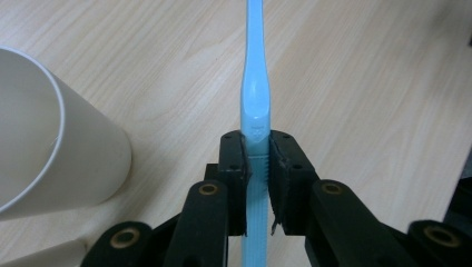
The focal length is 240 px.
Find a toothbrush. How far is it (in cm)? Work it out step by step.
Pixel: (254, 86)
Opposite edges: (243, 133), (268, 133)
Size in pixels = 268 - 243 = 25 px
True size ≈ 1.0 cm
Distance from the camera = focal length · true size / size in pixels = 240 · 1.0 / 25 = 9.6 cm
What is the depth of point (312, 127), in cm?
20.9
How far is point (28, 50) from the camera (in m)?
0.204
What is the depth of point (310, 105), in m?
0.214
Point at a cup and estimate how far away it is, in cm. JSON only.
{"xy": [66, 148], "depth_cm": 9.8}
